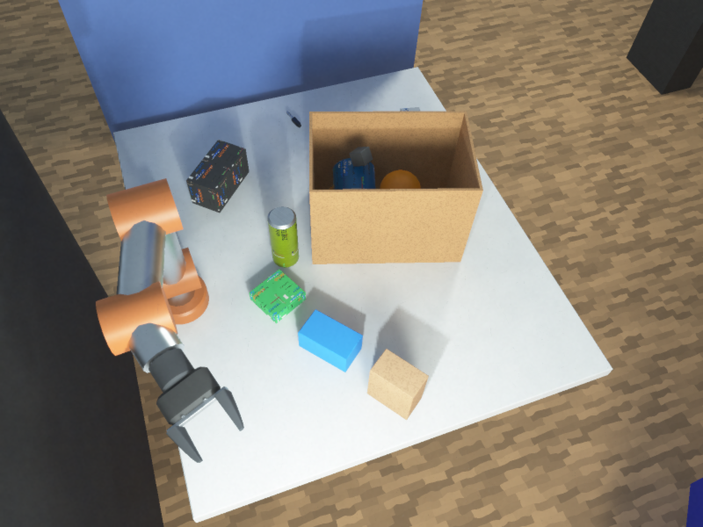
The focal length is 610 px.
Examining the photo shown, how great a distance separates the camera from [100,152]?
101.37 inches

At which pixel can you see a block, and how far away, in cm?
(360, 156), 114.1 cm

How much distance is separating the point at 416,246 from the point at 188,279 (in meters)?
0.434

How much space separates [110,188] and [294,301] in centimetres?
162.2

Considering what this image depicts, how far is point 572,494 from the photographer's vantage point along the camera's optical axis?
6.053ft

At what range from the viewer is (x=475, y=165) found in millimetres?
1090

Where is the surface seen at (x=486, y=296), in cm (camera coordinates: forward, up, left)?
(119.5, -6.4, -26.4)

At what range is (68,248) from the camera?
154.6cm

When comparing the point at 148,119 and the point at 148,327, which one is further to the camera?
the point at 148,119

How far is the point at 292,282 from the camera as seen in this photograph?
3.831ft

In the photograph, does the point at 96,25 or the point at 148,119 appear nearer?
the point at 96,25

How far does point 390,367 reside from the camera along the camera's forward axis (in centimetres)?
99.5

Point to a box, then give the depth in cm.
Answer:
(218, 176), 125.2 cm

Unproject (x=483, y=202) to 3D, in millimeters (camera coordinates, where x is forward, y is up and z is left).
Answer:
(1330, 133, -288)

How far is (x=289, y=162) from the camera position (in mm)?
1380

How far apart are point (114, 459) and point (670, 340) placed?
183.8cm

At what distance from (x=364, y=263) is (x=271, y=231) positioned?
0.208 metres

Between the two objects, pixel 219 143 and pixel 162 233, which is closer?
pixel 162 233

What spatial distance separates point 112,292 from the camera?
7.198ft
